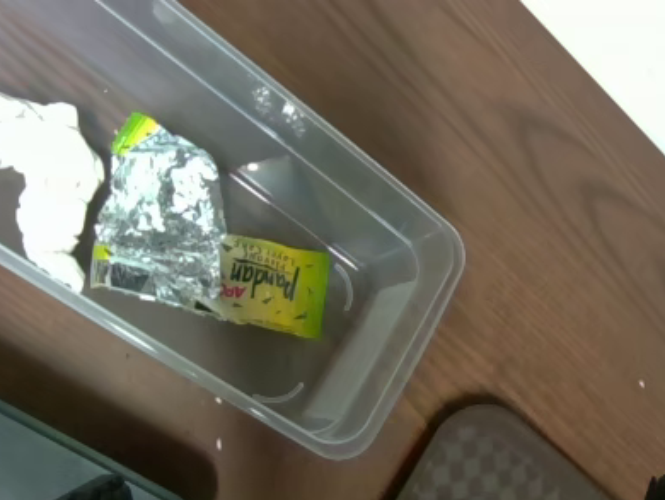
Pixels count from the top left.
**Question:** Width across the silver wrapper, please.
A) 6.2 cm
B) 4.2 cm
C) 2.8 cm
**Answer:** A)

